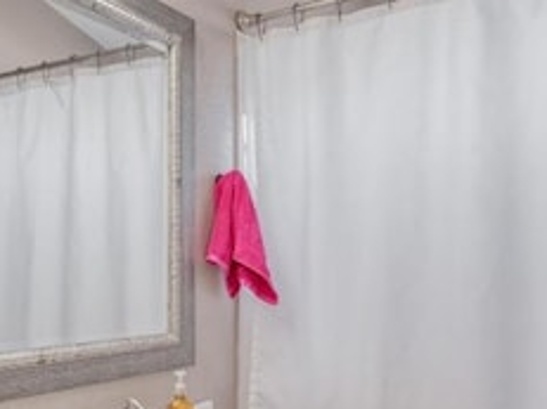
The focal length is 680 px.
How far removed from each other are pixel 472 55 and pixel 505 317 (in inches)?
26.0

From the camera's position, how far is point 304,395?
1.92 metres

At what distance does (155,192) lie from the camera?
1778 mm

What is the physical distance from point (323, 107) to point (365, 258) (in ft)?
1.47

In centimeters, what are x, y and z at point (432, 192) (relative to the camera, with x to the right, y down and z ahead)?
(41, -2, 180)

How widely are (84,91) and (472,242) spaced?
1.02m

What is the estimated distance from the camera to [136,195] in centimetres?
175

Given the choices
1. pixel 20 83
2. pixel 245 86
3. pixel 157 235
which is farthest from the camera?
pixel 245 86

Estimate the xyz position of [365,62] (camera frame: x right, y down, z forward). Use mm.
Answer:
(249, -379, 1929)

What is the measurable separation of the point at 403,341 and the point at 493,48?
77 cm

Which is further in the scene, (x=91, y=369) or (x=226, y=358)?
(x=226, y=358)

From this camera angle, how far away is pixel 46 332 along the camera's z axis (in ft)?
4.71

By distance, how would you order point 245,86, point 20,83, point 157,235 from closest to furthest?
1. point 20,83
2. point 157,235
3. point 245,86

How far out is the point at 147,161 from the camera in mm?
1784

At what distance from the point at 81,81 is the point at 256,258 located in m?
0.65

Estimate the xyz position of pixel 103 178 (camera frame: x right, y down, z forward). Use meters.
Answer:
(-0.43, -0.06, 1.70)

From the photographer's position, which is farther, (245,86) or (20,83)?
(245,86)

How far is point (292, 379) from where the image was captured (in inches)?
76.7

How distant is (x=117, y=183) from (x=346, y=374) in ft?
2.68

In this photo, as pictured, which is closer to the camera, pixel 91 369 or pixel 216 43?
pixel 91 369

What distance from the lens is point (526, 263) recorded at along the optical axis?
1658 mm

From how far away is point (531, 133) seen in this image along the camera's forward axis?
168 cm

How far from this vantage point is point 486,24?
1.76 m
